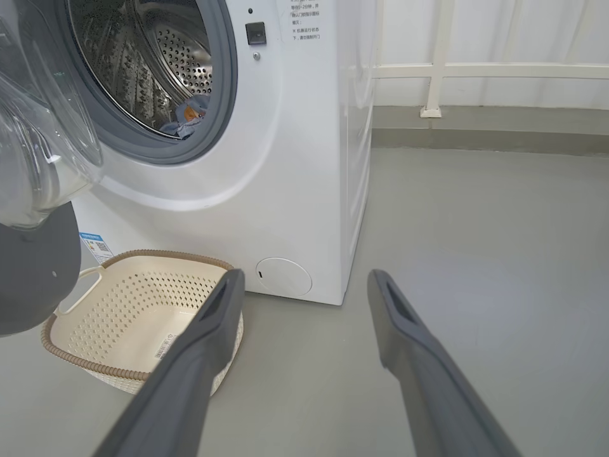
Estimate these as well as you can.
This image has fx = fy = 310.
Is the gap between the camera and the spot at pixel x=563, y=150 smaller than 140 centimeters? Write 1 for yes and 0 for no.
1
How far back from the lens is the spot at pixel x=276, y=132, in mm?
383 millimeters
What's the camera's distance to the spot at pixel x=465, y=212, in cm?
80.2 centimeters
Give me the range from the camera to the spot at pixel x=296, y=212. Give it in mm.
451 millimeters
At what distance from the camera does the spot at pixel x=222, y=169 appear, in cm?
45.8 centimeters
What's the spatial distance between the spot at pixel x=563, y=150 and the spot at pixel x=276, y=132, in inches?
43.1 inches
